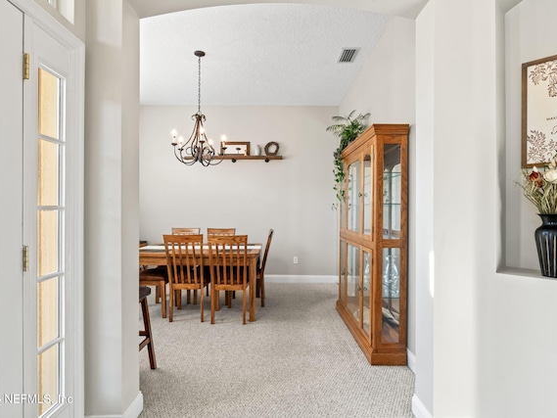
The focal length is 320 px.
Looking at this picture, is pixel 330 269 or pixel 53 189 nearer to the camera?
pixel 53 189

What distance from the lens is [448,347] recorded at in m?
1.73

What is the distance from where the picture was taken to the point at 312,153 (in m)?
5.49

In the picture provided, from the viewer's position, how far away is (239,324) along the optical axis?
348 centimetres

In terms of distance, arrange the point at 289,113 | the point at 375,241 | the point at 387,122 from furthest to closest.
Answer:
the point at 289,113, the point at 387,122, the point at 375,241

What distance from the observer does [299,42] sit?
11.0 ft

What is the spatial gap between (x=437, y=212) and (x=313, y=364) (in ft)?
5.19

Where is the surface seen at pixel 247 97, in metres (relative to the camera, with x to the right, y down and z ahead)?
(-0.50, -1.77, 5.05)

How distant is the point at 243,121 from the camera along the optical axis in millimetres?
5460

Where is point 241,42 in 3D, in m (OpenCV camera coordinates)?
(-0.39, -1.76, 3.37)

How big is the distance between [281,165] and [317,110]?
1.14 meters

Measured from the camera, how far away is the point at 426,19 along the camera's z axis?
1.80 metres

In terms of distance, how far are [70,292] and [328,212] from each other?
4327 mm

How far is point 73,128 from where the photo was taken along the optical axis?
163cm

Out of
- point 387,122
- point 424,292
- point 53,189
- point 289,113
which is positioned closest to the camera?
point 53,189

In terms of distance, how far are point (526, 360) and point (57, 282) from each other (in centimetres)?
230

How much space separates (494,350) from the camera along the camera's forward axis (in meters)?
1.63

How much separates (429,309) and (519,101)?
1.22m

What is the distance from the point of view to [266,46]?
11.3 feet

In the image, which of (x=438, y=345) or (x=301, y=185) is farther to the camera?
(x=301, y=185)

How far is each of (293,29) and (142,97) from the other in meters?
3.06

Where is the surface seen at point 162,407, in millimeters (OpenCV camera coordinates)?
(-729, 1245, 1991)

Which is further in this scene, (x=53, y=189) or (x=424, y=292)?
(x=424, y=292)
